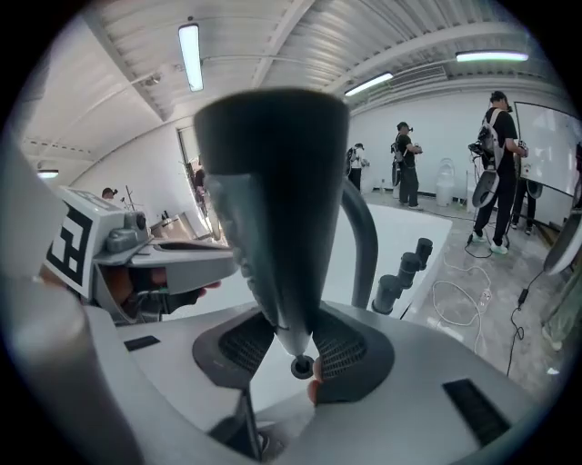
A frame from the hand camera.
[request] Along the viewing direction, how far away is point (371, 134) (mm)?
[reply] 3140 mm or so.
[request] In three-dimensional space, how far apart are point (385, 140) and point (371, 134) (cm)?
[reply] Around 47.9 cm.
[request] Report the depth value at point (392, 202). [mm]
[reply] Somewhere near 2671 mm.
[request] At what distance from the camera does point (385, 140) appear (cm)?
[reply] Its depth is about 287.7 cm.
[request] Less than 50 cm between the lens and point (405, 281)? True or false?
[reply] true
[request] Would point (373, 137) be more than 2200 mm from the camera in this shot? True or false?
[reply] true
